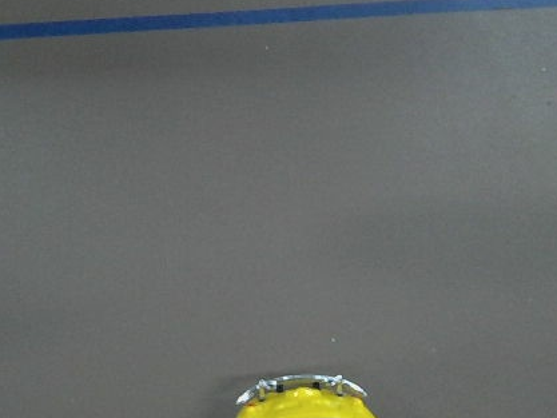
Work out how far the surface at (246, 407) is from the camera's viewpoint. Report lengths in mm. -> The camera is 189 millimeters from the surface at (246, 407).
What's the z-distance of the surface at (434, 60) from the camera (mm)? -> Roughly 299 millimeters.
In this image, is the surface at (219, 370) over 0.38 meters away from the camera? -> no
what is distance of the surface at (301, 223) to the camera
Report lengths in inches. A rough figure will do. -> About 10 inches.
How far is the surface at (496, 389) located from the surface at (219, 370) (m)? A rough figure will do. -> Roughly 0.09 meters.
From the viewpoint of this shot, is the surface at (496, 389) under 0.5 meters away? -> yes
